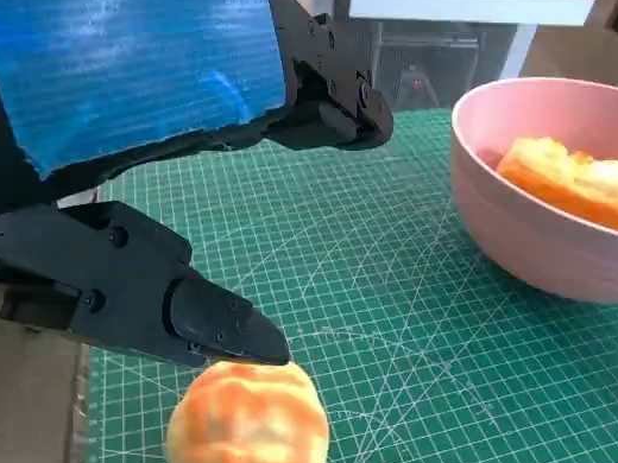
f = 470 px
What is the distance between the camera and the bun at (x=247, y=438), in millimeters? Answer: 180 mm
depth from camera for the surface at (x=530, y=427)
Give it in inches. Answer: 9.8 in
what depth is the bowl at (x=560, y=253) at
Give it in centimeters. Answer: 25.1 cm
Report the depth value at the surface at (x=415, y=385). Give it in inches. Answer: 10.4 in
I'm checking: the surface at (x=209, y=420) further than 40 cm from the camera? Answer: no
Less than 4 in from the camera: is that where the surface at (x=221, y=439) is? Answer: no
